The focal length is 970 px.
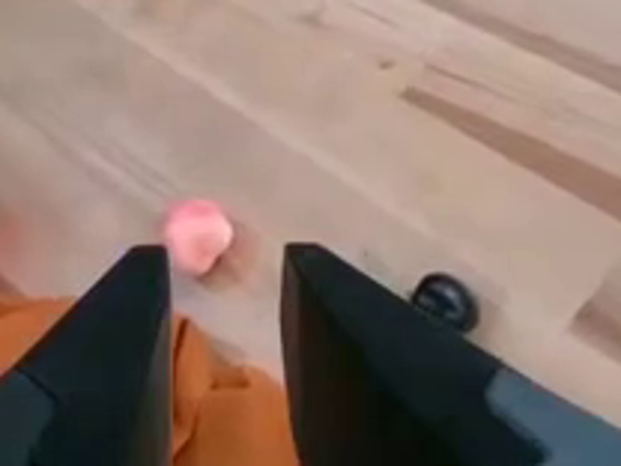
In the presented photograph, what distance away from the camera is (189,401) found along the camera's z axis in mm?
392

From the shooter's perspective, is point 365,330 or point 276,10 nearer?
point 365,330

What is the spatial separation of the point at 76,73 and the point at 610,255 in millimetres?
284

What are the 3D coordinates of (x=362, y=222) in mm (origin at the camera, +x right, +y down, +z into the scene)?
(20, -5, 415)

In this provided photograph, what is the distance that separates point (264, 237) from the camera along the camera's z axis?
1.407 ft

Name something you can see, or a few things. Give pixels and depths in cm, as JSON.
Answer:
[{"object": "little open", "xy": [222, 362], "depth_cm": 40.9}]

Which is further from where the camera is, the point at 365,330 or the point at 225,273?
the point at 225,273

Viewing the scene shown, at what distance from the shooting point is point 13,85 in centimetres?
52.5

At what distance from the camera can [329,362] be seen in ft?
0.289

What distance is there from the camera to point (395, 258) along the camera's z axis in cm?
40.4

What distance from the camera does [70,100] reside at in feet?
1.650

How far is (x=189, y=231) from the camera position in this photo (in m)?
0.420

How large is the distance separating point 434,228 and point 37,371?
33.7cm

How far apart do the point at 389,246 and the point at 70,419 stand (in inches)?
13.56

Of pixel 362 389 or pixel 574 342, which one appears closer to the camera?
pixel 362 389

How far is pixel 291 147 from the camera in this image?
1.447ft

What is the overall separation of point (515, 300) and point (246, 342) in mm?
109

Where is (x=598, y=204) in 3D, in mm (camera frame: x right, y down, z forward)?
(105, -12, 384)
